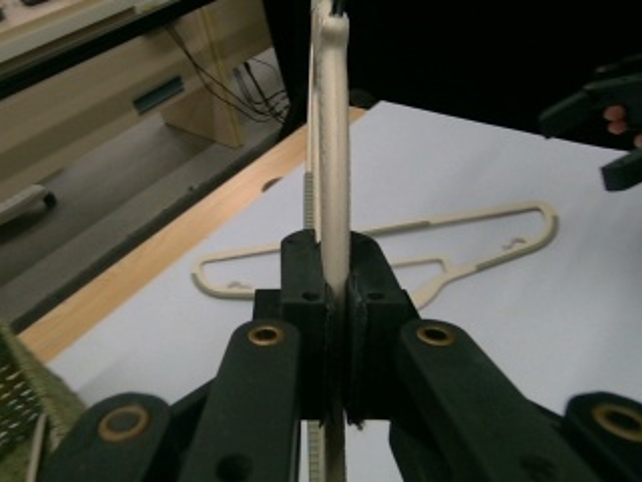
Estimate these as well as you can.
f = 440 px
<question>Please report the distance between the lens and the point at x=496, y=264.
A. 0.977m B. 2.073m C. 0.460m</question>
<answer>C.</answer>
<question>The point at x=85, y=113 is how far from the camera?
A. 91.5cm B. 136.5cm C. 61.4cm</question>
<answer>B.</answer>
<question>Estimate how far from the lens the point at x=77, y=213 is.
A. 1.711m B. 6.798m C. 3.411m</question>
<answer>A.</answer>
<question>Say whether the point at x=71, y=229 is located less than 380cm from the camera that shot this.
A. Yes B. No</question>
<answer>A.</answer>
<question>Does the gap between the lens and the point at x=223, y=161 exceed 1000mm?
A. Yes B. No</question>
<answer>A.</answer>
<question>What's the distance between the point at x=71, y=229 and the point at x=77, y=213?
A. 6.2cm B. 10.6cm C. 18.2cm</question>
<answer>B.</answer>
